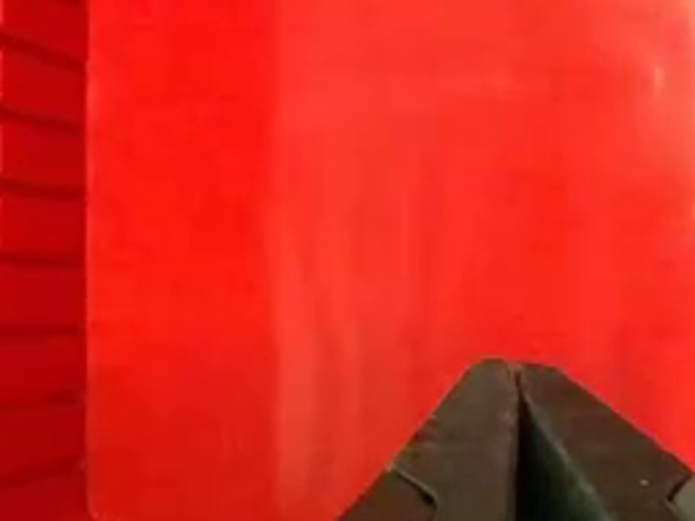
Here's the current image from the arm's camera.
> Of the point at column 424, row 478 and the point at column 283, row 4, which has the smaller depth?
the point at column 424, row 478
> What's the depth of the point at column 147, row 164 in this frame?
~315 millimetres
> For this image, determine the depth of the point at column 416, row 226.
~273 millimetres
